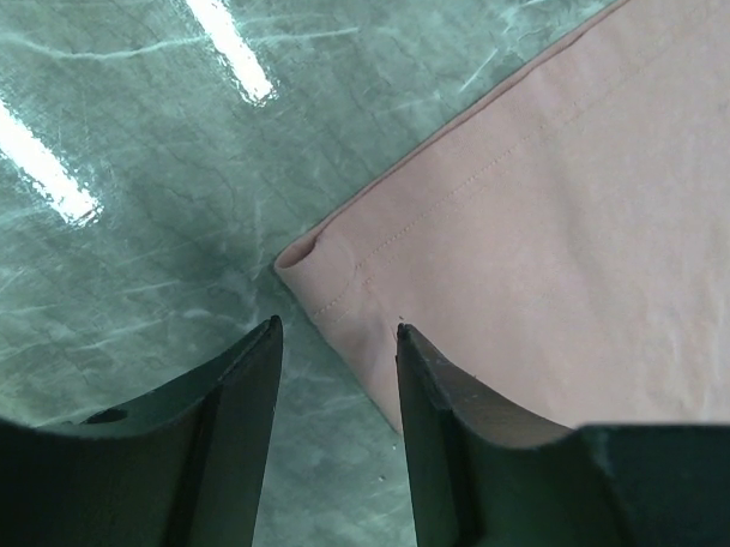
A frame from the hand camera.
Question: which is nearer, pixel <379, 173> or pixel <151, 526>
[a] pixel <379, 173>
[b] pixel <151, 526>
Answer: b

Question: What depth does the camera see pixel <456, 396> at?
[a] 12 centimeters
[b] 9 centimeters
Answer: b

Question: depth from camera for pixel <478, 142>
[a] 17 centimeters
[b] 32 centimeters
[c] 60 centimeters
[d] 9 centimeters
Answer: a

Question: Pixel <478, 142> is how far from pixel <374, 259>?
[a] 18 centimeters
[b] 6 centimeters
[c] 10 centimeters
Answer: b

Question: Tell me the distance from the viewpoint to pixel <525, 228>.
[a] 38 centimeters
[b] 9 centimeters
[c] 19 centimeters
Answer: c

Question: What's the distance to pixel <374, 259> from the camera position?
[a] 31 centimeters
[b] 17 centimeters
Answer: b

